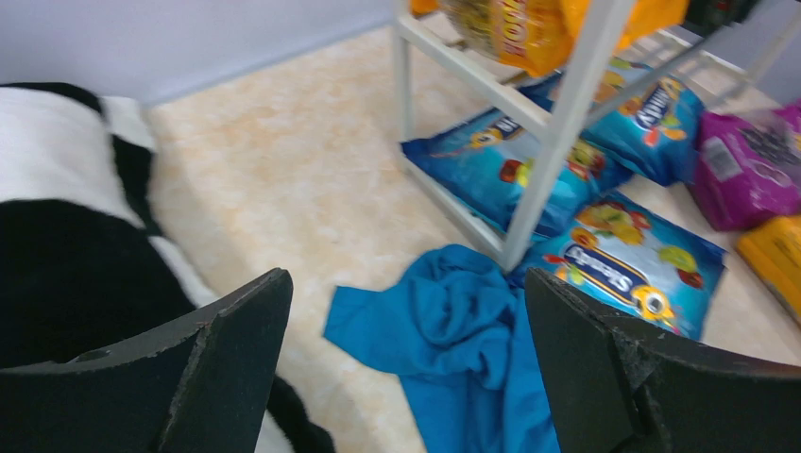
Tell me the gap between the fingertips and the blue bag @ (476, 158). -> approx. 28.9 centimetres
Horizontal alignment with the teal-blue cloth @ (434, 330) requires moving which way, left or right? -> right
At what distance from the camera does the teal-blue cloth appear? -> approx. 35.6 centimetres
